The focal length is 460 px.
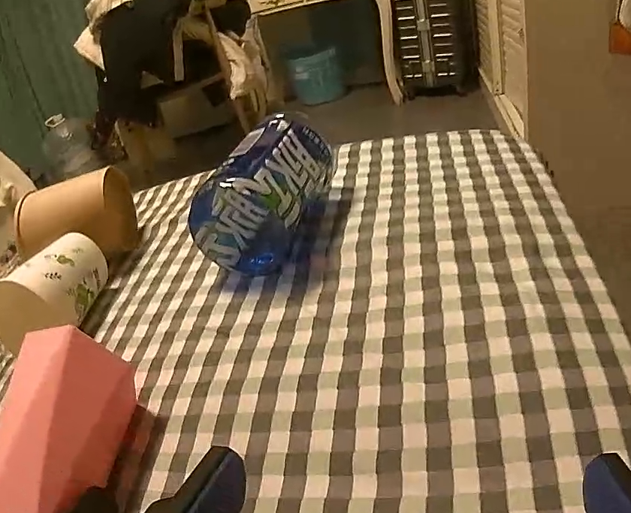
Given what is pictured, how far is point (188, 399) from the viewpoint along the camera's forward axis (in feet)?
0.71

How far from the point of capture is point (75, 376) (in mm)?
179

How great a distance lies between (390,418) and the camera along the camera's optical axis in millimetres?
175

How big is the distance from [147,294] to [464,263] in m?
0.21

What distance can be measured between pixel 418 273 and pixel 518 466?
0.406 feet

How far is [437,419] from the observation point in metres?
0.17

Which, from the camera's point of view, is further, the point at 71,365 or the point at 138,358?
the point at 138,358

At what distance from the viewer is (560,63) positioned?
90.3 centimetres

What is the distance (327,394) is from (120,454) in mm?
110

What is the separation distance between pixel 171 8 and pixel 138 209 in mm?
1265

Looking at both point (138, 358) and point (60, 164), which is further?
point (60, 164)

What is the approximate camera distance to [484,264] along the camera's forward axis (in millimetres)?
235

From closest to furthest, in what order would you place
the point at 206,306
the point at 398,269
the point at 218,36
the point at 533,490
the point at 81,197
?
the point at 533,490, the point at 398,269, the point at 206,306, the point at 81,197, the point at 218,36

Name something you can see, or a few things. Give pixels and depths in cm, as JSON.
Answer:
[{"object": "pink cup", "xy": [55, 422], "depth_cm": 16.1}]

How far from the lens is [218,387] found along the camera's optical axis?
0.710 feet

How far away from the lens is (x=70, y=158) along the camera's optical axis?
2.46 metres

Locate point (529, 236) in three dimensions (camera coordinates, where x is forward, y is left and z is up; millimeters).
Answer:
(245, -121, 14)

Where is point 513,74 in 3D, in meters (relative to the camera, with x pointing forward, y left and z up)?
(1.391, -0.631, 0.643)
